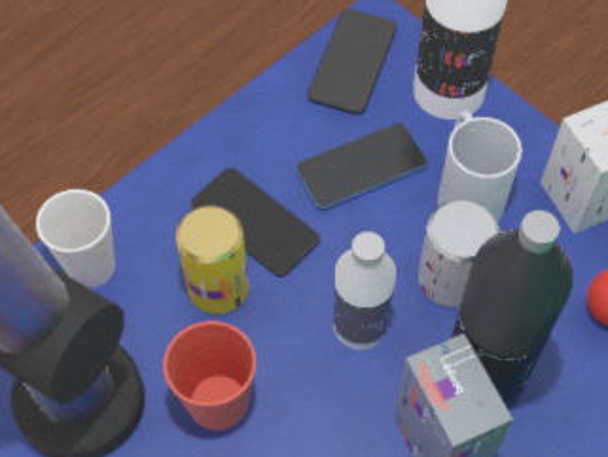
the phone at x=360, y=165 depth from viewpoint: 1210 mm
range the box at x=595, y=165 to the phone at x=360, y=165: 276 mm
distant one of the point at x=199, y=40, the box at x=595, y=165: The point at x=199, y=40
